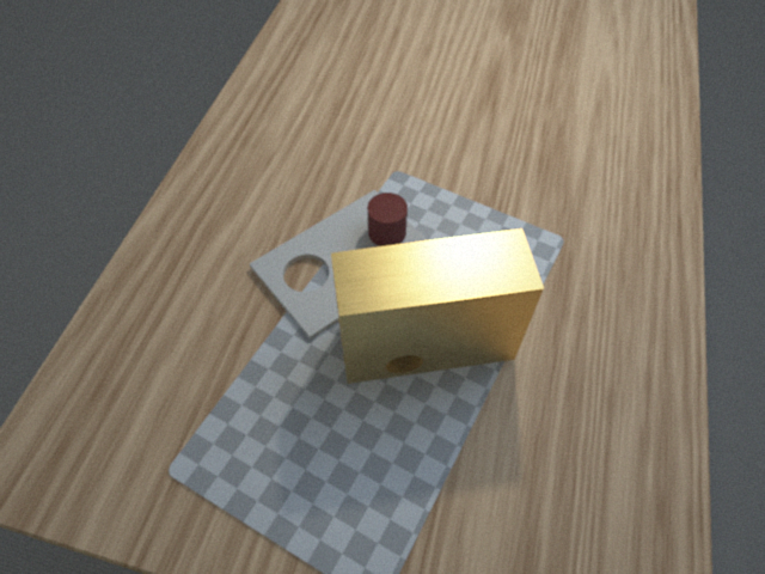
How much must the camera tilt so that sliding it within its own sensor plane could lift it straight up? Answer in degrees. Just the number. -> 56
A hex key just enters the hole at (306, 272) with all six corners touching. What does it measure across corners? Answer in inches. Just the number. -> 2.1
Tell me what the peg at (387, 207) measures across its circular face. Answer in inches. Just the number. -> 1.8
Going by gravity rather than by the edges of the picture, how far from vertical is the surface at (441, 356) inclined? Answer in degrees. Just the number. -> 0
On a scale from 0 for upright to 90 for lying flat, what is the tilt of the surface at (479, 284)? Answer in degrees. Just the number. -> 90
